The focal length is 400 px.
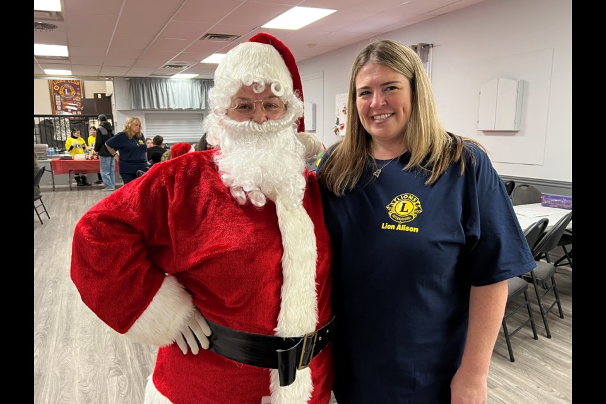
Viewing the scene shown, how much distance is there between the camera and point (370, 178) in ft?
4.13

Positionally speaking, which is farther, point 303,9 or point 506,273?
point 303,9

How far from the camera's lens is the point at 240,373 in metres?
1.08

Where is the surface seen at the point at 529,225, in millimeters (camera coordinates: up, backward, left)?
(-174, -3051, -1716)

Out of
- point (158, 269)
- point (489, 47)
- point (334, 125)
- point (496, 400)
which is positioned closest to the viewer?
point (158, 269)

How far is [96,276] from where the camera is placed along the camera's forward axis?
39.1 inches

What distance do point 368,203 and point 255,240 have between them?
1.23 ft

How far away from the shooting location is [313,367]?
116 centimetres

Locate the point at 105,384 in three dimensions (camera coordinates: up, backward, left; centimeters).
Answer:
(-109, -241, 118)

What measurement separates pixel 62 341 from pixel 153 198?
2512 millimetres

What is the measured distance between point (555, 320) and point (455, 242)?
2787 mm

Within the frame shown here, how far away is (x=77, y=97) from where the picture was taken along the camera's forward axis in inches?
591

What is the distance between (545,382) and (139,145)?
23.4 ft

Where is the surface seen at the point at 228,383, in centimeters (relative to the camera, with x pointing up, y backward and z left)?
(-49, -108, 20)

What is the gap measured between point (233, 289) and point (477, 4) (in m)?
5.41

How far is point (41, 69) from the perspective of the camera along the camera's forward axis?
9.77 metres

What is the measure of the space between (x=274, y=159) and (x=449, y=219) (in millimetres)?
524

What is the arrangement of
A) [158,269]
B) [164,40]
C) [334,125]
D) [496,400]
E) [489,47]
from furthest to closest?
[334,125]
[164,40]
[489,47]
[496,400]
[158,269]

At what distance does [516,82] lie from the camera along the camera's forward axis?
15.1ft

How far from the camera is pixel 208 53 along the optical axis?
8258 mm

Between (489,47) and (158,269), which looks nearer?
(158,269)

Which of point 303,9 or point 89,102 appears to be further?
point 89,102

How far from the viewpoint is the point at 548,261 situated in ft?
12.2
